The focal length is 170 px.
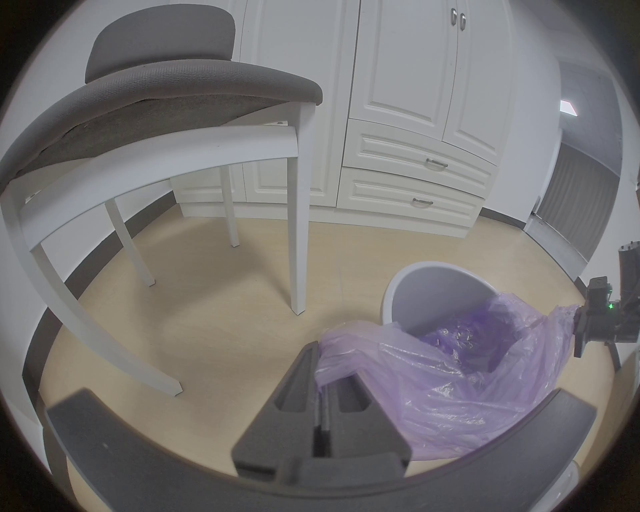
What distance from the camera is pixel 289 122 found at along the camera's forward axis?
183mm

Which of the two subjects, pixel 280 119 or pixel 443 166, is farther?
pixel 443 166

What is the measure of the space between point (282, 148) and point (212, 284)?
0.445 meters

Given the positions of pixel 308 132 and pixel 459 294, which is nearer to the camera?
pixel 308 132

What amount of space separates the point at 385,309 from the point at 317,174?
2.053 ft

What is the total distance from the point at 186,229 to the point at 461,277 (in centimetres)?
96.8

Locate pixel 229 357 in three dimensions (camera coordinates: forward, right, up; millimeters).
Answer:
(311, -192, -215)

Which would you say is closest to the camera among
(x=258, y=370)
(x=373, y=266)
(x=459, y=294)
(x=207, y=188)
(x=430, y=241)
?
(x=459, y=294)

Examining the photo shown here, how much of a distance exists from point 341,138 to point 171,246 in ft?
2.598

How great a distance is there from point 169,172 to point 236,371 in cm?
35.8

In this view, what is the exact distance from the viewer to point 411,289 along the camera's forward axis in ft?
0.734

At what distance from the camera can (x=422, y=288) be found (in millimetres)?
234

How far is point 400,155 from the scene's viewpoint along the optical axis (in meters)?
0.581

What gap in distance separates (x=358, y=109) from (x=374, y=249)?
53.1 cm

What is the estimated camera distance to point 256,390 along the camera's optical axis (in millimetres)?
269

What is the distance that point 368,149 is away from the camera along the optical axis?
1.891 feet

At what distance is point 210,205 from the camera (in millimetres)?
730

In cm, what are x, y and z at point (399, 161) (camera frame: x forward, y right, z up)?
(59.6, 31.6, 38.0)

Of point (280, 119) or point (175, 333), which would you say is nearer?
point (280, 119)

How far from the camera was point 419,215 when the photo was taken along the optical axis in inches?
29.67

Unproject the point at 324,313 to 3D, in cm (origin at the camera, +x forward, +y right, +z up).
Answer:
(42.8, 1.2, -14.4)

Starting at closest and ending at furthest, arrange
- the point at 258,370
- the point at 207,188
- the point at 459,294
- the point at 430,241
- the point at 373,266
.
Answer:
the point at 459,294 → the point at 258,370 → the point at 373,266 → the point at 207,188 → the point at 430,241

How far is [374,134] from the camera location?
537mm
